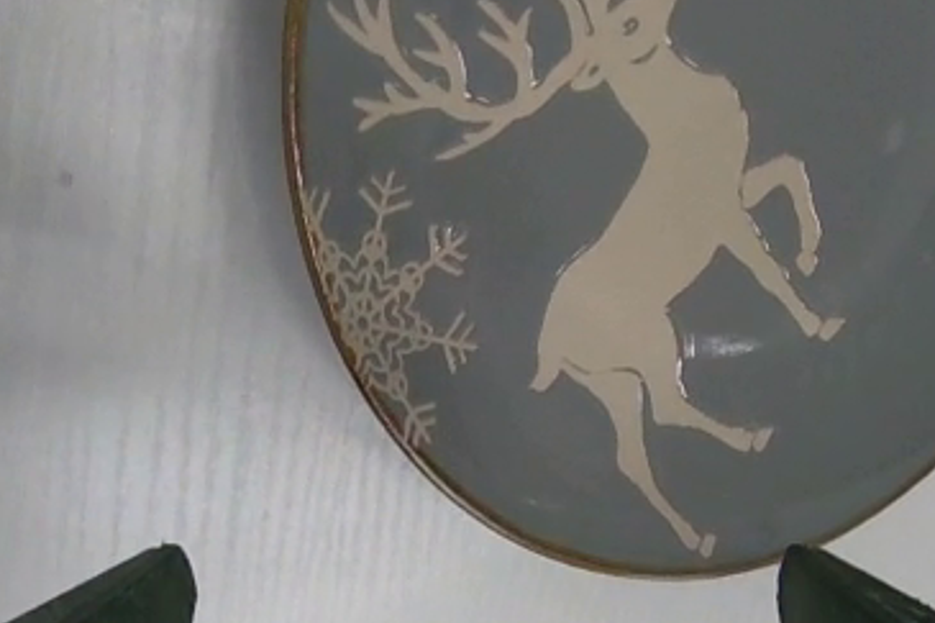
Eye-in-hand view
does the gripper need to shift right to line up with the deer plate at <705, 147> Yes
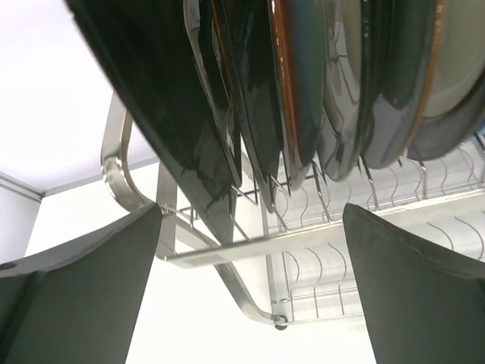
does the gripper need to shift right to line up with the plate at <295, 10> Yes
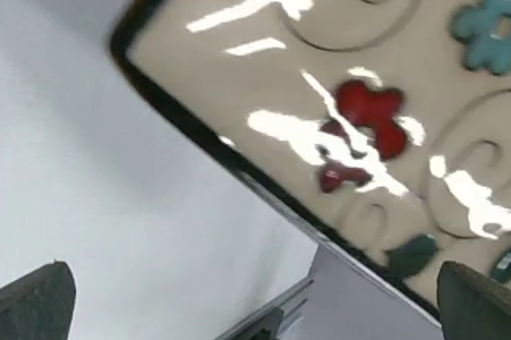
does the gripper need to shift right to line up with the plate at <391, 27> Yes
